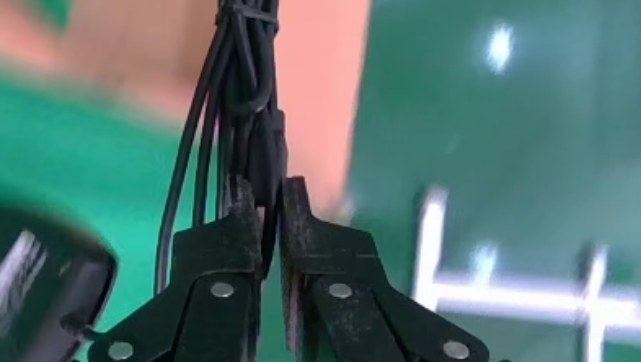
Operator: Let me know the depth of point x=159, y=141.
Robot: ~39.9 centimeters
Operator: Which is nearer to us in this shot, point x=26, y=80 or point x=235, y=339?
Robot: Point x=235, y=339
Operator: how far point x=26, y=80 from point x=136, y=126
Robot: ~6.7 centimeters
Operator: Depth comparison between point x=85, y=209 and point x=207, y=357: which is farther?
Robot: Point x=85, y=209
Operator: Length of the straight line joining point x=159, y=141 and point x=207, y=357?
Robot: ~31.7 centimeters
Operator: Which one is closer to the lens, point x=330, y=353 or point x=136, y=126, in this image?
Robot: Point x=330, y=353
